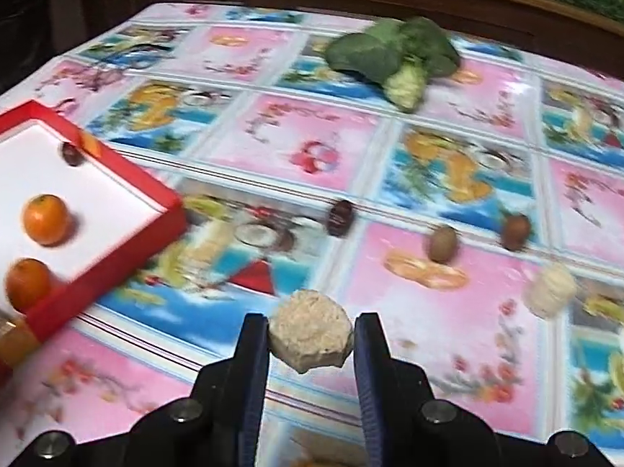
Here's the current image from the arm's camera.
Question: Counting pixel columns from the left edge, does the orange at x=46, y=218 come before the middle column?
Answer: yes

Question: Does the pale beige chunk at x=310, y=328 sit sideways between the orange at x=46, y=218 and the image's left edge?
Answer: no

Question: With y measured downward from the top of the image, whose center has the higher y number, the pale beige chunk or the orange at x=46, y=218?
Answer: the pale beige chunk

Question: Sweeping upward from the bottom border of the picture, would the orange at x=46, y=218 be reached after the pale beige chunk?
Answer: yes

Question: Consider two claims. First: the pale beige chunk is farther from the lens than the orange at x=46, y=218. Second: the orange at x=46, y=218 is farther from the lens than the pale beige chunk. Which one is correct, the second claim or the first claim?
Answer: the second claim

Question: Assuming they are the same real size, which would fill less of this camera's frame, the pale beige chunk or the orange at x=46, y=218?
Answer: the orange

